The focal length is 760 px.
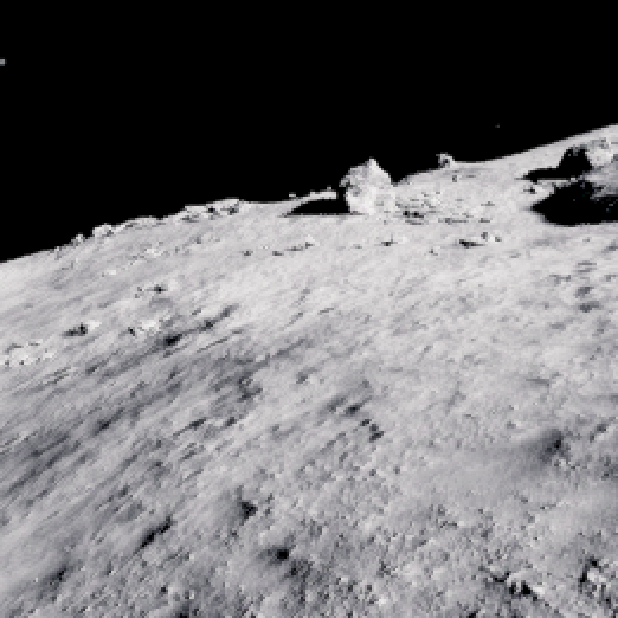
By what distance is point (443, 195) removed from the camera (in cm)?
4810

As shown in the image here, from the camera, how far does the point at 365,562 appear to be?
6.30 metres

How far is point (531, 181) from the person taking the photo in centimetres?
4904

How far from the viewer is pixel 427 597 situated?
551cm

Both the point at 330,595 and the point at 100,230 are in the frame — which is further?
the point at 100,230

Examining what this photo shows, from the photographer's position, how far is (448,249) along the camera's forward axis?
3331cm

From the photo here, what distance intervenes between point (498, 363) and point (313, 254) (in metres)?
25.1

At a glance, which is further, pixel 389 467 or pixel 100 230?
pixel 100 230

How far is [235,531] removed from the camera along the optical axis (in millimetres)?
7695

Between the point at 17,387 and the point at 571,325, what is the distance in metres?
16.4

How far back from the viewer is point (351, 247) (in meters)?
36.7

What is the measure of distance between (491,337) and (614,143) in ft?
180

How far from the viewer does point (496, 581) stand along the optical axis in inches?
217

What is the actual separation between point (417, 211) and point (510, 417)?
34.2 meters

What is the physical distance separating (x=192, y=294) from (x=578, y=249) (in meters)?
14.6

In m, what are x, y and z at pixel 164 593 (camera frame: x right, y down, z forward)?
(-1.35, 2.58, 6.87)

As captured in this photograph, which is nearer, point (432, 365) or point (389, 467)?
point (389, 467)

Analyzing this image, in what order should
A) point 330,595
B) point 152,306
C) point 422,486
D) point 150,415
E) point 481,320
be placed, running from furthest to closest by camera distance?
point 152,306 > point 481,320 > point 150,415 > point 422,486 > point 330,595

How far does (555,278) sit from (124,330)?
1515cm

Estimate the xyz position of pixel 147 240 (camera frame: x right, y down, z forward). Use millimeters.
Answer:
(-11042, -4638, 49878)

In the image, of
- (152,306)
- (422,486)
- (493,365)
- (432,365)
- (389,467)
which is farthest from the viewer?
(152,306)

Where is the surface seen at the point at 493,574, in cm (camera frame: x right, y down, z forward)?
(123, 184, 562)

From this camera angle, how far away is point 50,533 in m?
9.18
